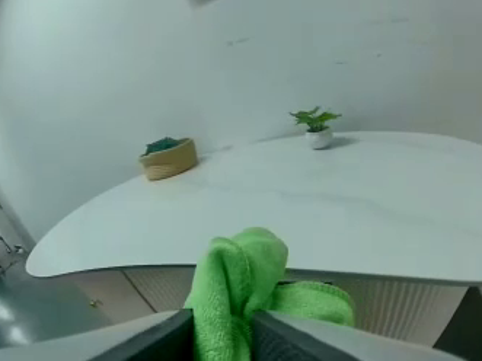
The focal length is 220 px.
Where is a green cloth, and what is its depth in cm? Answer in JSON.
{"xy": [238, 278], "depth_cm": 11.0}
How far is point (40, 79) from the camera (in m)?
0.917
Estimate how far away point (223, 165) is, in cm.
61.0
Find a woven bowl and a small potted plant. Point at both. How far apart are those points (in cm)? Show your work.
Woven bowl: at (179, 159), depth ≈ 66.3 cm
Small potted plant: at (318, 130), depth ≈ 46.0 cm
Offset in the image plane ≈ 35.0 cm
Depth offset = 66.3 - 46.0 = 20.3 cm
Distance = sqrt(offset in the image plane^2 + depth offset^2) = sqrt(35.0^2 + 20.3^2) = 40.5 cm
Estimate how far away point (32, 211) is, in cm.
190.2
